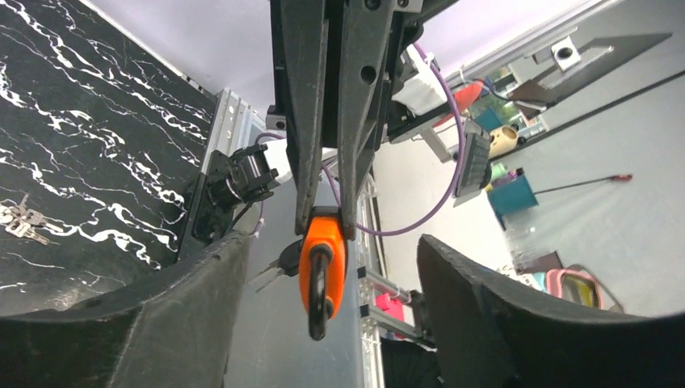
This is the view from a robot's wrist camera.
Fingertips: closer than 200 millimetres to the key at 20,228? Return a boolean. False
